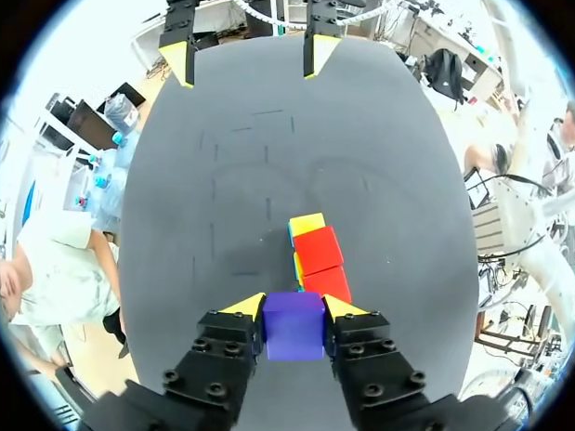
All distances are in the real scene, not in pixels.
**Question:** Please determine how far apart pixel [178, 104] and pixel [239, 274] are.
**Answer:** I'd say 15.5 in.

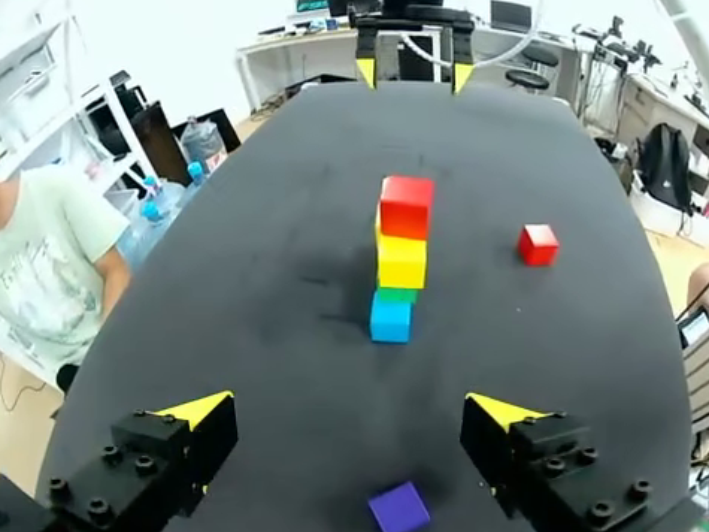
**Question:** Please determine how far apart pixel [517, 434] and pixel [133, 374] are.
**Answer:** I'd say 13.5 in.

